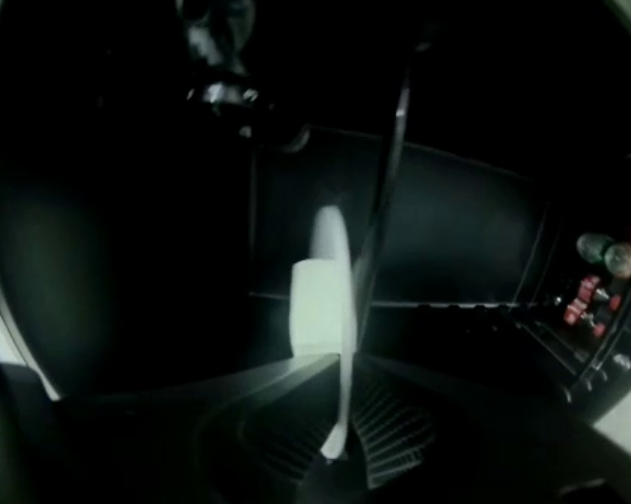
is the spot at pixel (417,297) closer than 10 centimetres to the camera
True or false? False
Who's closer to the camera, the spot at pixel (500,295) or the spot at pixel (496,175)? Tell me briefly. Should be the spot at pixel (496,175).
Can you tell how far the spot at pixel (470,307) is from the camera? Tell me briefly. About 31.4 centimetres from the camera.
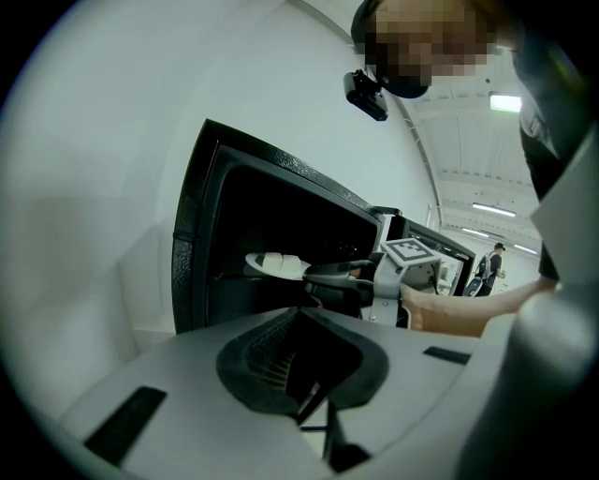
is the spot at pixel (269,150) closer than 20 centimetres to the camera
True or false? True
Who's closer to the camera, the spot at pixel (377,232) or the black box-shaped oven at (195,273)? Tell me briefly. Should be the black box-shaped oven at (195,273).
Can you tell how far the spot at pixel (184,203) is from the camera? Tell me briefly. About 10.2 centimetres from the camera.
